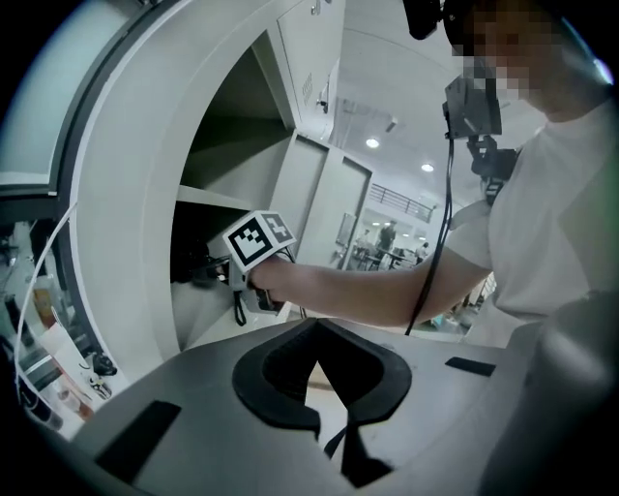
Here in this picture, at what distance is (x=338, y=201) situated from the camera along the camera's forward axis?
1.268 ft

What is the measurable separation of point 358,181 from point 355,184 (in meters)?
0.01

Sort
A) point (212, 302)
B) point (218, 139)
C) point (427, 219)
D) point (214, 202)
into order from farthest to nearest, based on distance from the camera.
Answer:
point (427, 219) → point (218, 139) → point (212, 302) → point (214, 202)

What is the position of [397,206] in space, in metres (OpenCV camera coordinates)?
(3.691, -1.747, 5.695)

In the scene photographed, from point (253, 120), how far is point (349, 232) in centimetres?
42.1

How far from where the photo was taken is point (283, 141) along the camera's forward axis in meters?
0.31

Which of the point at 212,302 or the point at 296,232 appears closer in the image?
the point at 212,302

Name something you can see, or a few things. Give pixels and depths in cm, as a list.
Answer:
- umbrella (198, 271): 22.5 cm

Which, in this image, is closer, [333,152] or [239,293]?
[239,293]

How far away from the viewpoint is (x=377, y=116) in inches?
125.74

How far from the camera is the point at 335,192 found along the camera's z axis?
0.38 meters

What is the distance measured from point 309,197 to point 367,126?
534.8 cm

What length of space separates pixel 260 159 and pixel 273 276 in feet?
0.98

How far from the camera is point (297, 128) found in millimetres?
301

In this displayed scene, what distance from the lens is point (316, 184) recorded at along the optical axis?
0.36m

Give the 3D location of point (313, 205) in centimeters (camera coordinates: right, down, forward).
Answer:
(0.5, -10.5, 36.5)

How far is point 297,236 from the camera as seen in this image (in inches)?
14.78

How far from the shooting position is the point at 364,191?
406 mm
